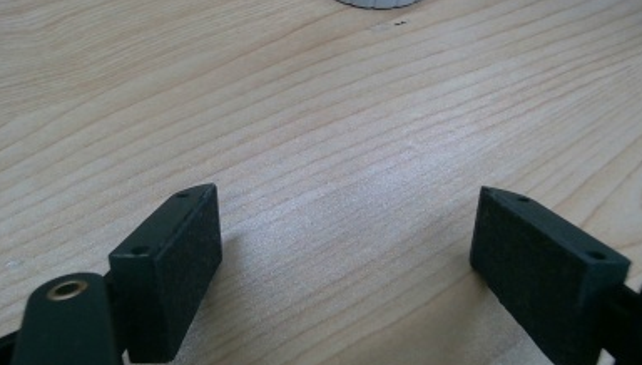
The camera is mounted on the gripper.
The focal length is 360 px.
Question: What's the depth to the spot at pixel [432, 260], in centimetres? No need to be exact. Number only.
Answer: 11

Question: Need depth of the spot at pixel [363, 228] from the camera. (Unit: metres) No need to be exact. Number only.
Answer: 0.12

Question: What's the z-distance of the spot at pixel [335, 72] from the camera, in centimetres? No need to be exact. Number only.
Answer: 15

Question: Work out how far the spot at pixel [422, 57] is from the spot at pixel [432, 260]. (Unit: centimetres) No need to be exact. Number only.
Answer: 9

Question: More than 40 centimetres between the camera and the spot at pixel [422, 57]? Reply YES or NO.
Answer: NO

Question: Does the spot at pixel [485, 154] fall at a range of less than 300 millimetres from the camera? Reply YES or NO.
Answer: YES

